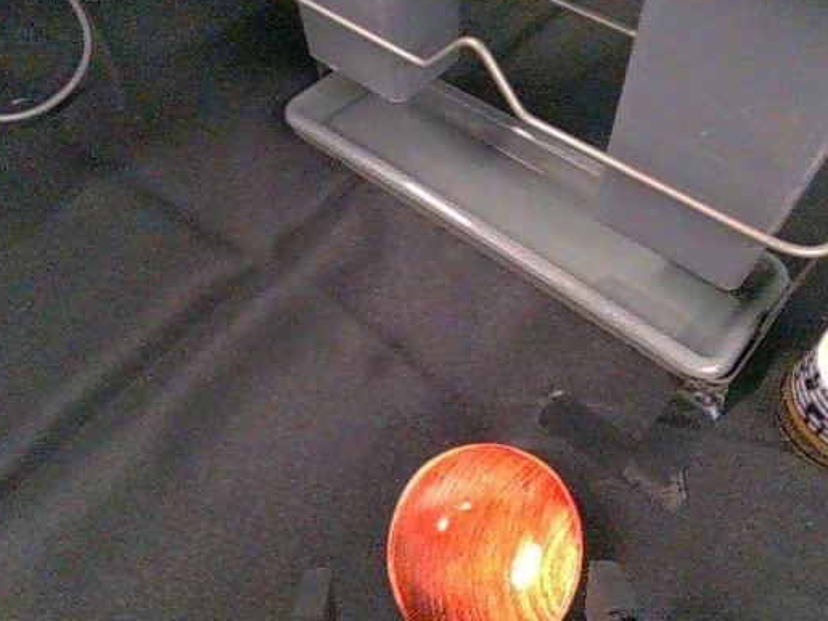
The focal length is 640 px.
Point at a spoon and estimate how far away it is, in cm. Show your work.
Position in the image: (486, 542)
Edge pixels: (397, 604), (581, 545)
Apparent size = √((581 − 397)² + (604 − 545)²) = 193 px
Actual size ≈ 6.0 cm
Distance from the camera = focal length × actual size ÷ apparent size = 640 × 6.0 ÷ 193 = 19.9 cm
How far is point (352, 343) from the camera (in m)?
0.267
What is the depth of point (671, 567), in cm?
21.6
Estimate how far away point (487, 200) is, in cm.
28.8
